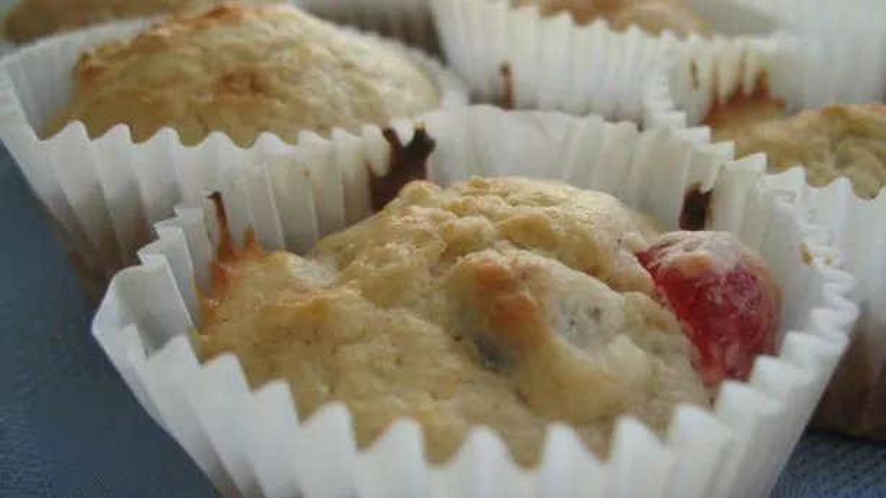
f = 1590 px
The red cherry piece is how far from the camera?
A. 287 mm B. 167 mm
B. 167 mm
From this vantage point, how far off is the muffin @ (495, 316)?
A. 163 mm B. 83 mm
A. 163 mm
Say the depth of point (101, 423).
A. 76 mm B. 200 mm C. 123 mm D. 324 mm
B. 200 mm
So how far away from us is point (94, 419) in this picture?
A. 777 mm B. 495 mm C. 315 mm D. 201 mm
D. 201 mm
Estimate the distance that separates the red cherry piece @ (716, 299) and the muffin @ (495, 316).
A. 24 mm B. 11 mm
A. 24 mm
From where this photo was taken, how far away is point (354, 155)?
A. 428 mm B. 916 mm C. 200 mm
C. 200 mm
